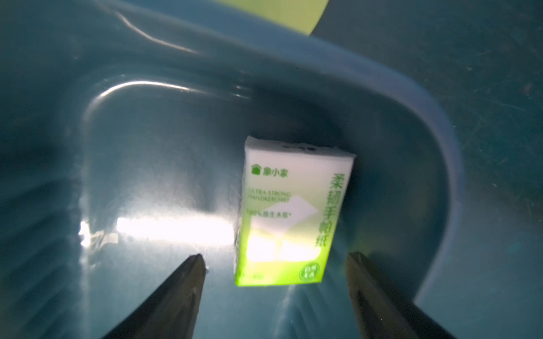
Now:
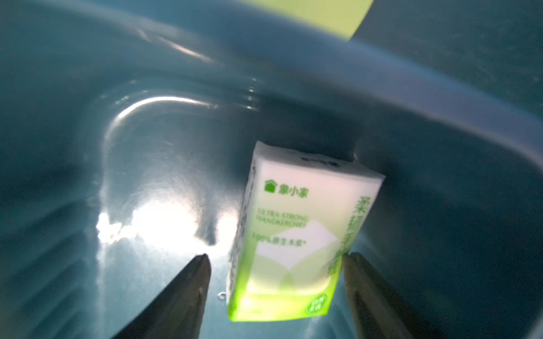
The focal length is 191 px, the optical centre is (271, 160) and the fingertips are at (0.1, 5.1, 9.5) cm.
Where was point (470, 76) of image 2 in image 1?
[416, 66]
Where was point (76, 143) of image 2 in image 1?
[55, 124]
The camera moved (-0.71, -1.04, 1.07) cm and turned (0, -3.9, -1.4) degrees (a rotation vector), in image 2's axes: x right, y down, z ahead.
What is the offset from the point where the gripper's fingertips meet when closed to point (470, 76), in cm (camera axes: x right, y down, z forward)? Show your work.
In image 1: (416, 66)
Lens distortion: small
Corrected for the turn = (416, 66) rotated by (0, 3.9, 1.4) degrees = (440, 65)
Shift in x = 440 − 470 = -30 px
Pixels from centre = 440 − 271 = 169 px
Depth = (focal length × move right − pixels from centre × move ahead) / shift = (191 × (-0.71) − 169 × 1.07) / (-30) = (-135.61 − 180.83) / (-30) = -316.44 / (-30) = 10.5 cm
Right of the camera ≈ 11.0 cm
Down from the camera ≈ -4.4 cm
Offset = (right, down, depth) − fingertips = (11.0, -4.4, 10.5) − (0.1, 5.1, 9.5) = (10.9, -9.5, 1.0) cm
Would the fingertips close on that exact spot? no
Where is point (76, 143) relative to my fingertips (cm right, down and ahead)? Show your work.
In image 1: (55, 124)
Lens distortion: small
Corrected for the turn = (55, 124) rotated by (0, 3.9, 1.4) degrees = (83, 122)
Shift in y = 122 − 143 = -21 px
Pixels from centre = 122 − 160 = -38 px
Depth = (focal length × move down − pixels from centre × move ahead) / shift = (191 × (-1.04) − (-38) × 1.07) / (-21) = (-198.64 − (-40.66)) / (-21) = -157.98 / (-21) = 7.5 cm
Right of the camera = (x − centre x) × depth / focal length = (76 − 271) × 7.5 / 191 = -7.7 cm
Down from the camera = (y − centre y) × depth / focal length = (143 − 160) × 7.5 / 191 = -0.7 cm
Offset = (right, down, depth) − fingertips = (-7.7, -0.7, 7.5) − (0.1, 5.1, 9.5) = (-7.8, -5.8, -2.0) cm
Would the fingertips close on that exact spot? no
